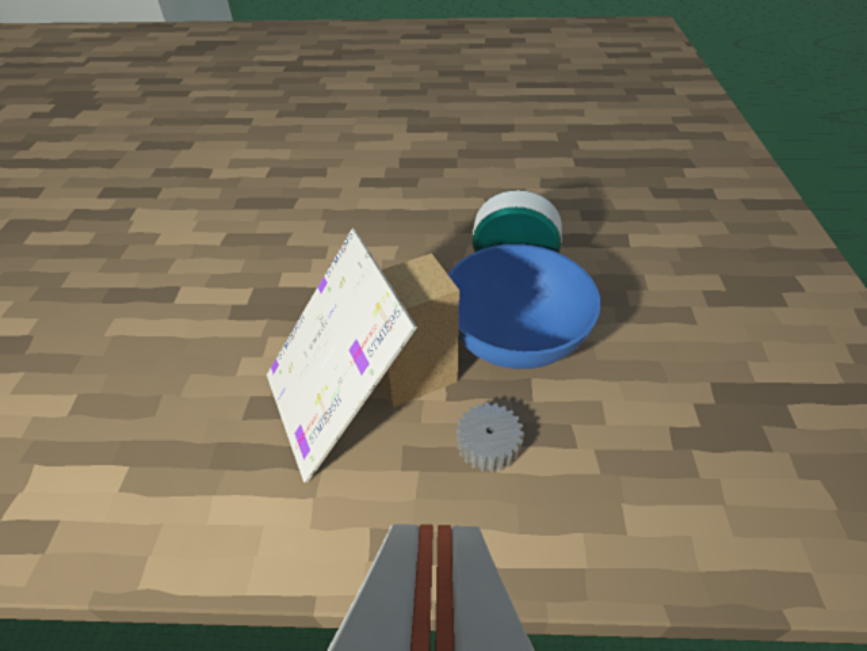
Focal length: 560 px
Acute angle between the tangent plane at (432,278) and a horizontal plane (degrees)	0
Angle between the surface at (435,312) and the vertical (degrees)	0
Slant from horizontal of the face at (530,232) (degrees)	90
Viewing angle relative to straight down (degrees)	43
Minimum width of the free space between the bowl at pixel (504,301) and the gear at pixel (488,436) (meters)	0.03
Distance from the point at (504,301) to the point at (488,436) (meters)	0.16
